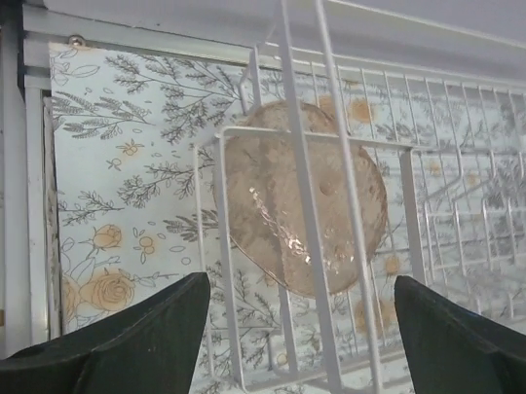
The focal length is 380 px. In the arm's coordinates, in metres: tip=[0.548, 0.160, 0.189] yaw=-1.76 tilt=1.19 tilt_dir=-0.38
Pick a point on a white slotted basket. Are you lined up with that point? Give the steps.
White slotted basket: pixel (483, 228)
Where the gripper would land, going straight down: (208, 310)
Error right in the picture ≈ 0.309 m
Error up in the picture ≈ 0.107 m
Picture right, in the arm's axes = (cos(yaw), sin(yaw)) = (cos(-1.76), sin(-1.76)) = (-0.188, -0.982)
Picture up, in the arm's axes = (-sin(yaw), cos(yaw)) = (0.982, -0.188)
Move = error right × picture right + error up × picture up = 0.309 × (-0.188, -0.982) + 0.107 × (0.982, -0.188) = (0.047, -0.324) m
New position = tip + move = (0.548, 0.160) + (0.047, -0.324) = (0.595, -0.164) m
Length of the move = √(0.047² + (-0.324)²) = 0.327 m
Lined up (within 0.02 m)? 0.327 ≥ 0.02, so no
